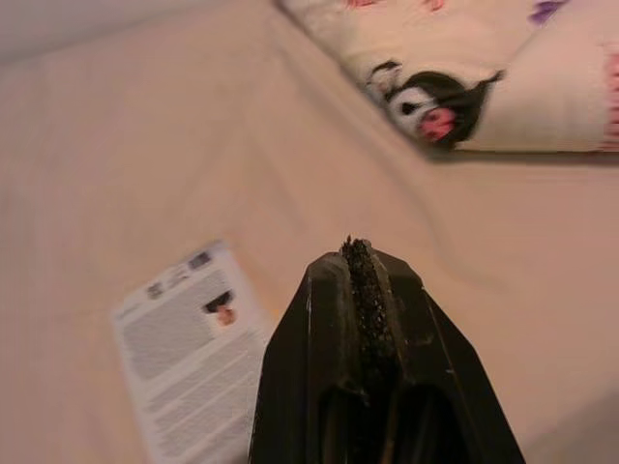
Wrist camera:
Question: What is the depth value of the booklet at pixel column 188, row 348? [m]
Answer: 0.328 m

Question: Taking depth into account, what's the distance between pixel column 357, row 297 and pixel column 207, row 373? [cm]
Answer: 27.5 cm

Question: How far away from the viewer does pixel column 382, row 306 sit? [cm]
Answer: 7.0 cm

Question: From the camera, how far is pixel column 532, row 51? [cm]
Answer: 35.8 cm

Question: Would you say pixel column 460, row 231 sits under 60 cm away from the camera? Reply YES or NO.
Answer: YES

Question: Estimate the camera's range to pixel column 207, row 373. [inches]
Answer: 12.4 in

